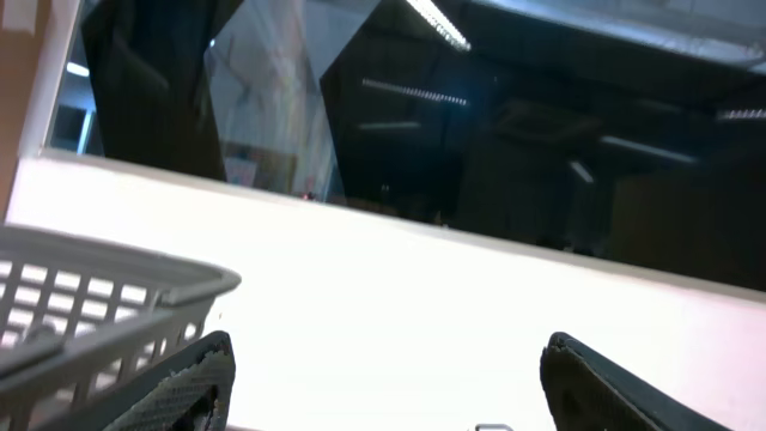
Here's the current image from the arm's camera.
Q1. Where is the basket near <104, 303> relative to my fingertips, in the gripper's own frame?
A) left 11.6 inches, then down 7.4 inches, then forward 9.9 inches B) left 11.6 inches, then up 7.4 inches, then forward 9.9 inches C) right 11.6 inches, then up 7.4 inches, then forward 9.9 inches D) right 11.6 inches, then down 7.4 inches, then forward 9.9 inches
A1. A

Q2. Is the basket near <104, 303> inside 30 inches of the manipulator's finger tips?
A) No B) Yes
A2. B

